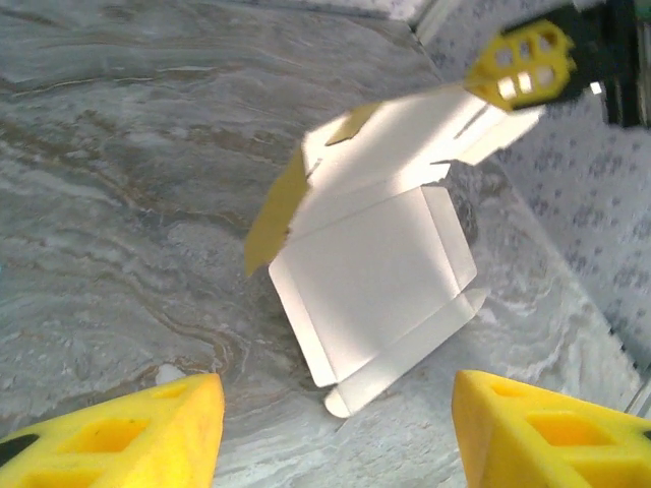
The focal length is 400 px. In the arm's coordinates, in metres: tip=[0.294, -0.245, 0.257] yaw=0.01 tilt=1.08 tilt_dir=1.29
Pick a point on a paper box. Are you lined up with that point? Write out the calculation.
Paper box: at (362, 244)
Going straight down, the gripper lands at: (173, 457)
Gap right in the picture ≈ 0.136 m
Gap up in the picture ≈ 0.190 m
Picture right, in the arm's axes = (cos(yaw), sin(yaw)) = (cos(0.01), sin(0.01)) = (1.000, 0.010)
Picture up, in the arm's axes = (-sin(yaw), cos(yaw)) = (-0.010, 1.000)
Move = gap right × picture right + gap up × picture up = 0.136 × (1.000, 0.010) + 0.190 × (-0.010, 1.000) = (0.134, 0.191) m
New position = tip + move = (0.294, -0.245) + (0.134, 0.191) = (0.428, -0.054) m
Length of the move = √(0.134² + 0.191²) = 0.233 m
Lined up (within 0.02 m)? 0.233 ≥ 0.02, so no
